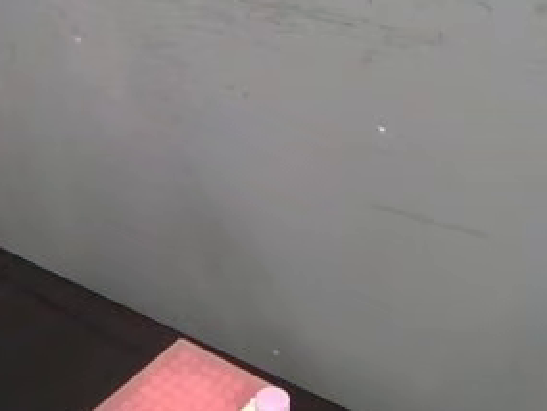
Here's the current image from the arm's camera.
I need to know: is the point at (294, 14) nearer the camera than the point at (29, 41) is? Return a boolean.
true

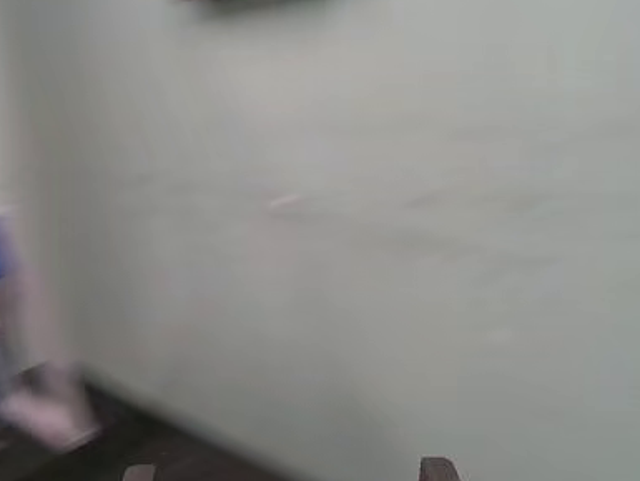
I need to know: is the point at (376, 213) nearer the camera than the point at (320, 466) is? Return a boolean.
true

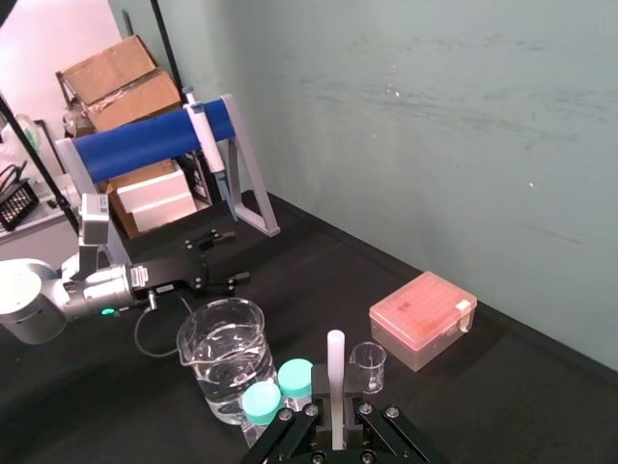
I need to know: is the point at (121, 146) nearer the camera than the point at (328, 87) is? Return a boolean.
true

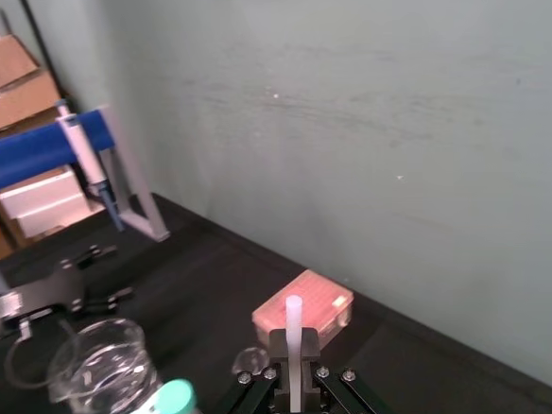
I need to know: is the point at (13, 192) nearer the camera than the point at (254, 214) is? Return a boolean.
false

